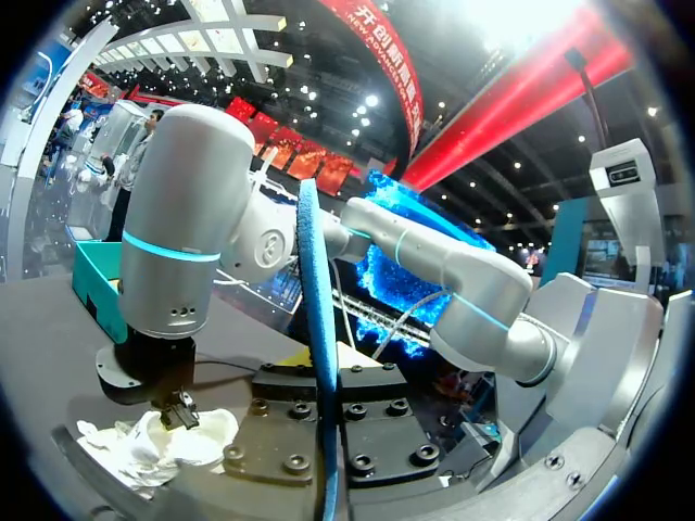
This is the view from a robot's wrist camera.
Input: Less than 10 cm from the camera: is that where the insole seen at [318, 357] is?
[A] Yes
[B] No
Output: A
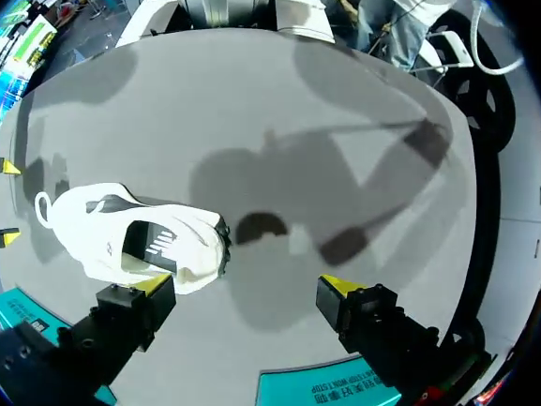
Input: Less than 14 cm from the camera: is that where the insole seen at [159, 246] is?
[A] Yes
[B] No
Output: B
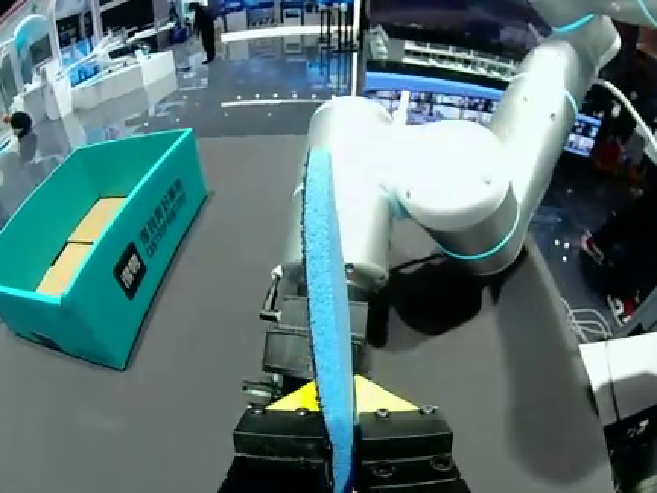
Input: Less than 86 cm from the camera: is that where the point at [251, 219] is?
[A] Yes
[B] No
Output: A
